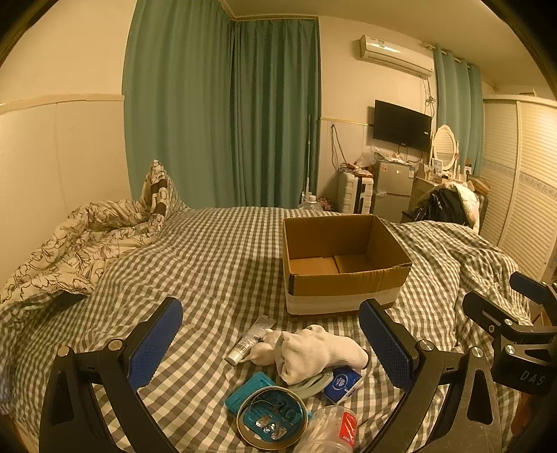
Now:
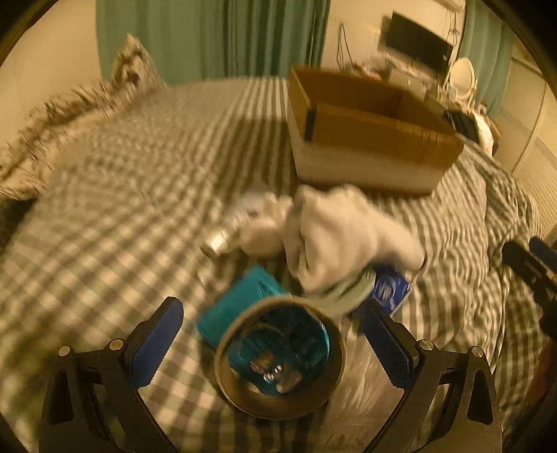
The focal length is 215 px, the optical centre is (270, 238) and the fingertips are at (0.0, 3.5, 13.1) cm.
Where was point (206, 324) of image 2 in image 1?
[230, 401]
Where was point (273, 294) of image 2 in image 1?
[268, 385]
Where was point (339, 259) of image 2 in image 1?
[304, 368]
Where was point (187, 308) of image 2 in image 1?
[219, 392]
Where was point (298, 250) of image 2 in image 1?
[281, 363]
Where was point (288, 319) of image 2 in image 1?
[277, 398]
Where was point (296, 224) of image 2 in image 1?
[280, 349]
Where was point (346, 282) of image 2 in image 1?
[314, 378]
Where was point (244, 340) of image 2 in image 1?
[251, 409]
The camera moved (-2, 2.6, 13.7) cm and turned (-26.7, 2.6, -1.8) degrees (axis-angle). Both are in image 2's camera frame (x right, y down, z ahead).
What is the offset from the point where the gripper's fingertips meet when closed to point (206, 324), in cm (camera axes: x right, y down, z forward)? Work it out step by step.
Same point in image 1: (230, 401)
Lens distortion: too large to triangulate
Depth ≈ 14.4 cm
Right of the camera ≈ -4.7 cm
Down from the camera ≈ 6.3 cm
From the fingertips = (right, down, depth) − fingertips = (-4.7, 6.3, 14.4) − (0.0, 3.5, 13.1) = (-4.7, 2.8, 1.3) cm
Is that point where the fingertips would close? no
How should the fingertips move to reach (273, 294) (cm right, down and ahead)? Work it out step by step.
Same point in image 1: (268, 385)
Lens distortion: too large to triangulate
Depth ≈ 14.9 cm
Right of the camera = (x − centre x) × depth ÷ focal length = (273 − 270) × 14.9 ÷ 215 = 0.2 cm
Down from the camera = (y − centre y) × depth ÷ focal length = (294 − 238) × 14.9 ÷ 215 = 3.9 cm
From the fingertips = (right, down, depth) − fingertips = (0.2, 3.9, 14.9) − (0.0, 3.5, 13.1) = (0.2, 0.4, 1.8) cm
Is that point where the fingertips would close? no
